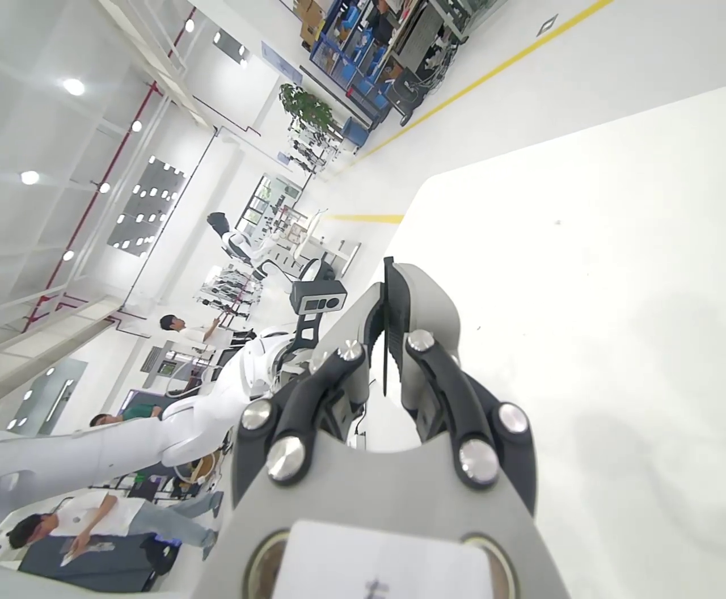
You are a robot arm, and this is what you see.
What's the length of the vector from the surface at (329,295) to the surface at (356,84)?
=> The distance is about 5.19 m.
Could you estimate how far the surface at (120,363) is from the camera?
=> That's 5.33 m.
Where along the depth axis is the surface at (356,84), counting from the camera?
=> Maybe 4.28 m.
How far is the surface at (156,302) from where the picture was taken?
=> Around 5.66 m.
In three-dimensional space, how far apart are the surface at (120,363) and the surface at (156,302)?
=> It comes to 1.38 m.
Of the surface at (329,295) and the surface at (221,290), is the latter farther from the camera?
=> yep
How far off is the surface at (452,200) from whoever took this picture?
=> Around 0.67 m.
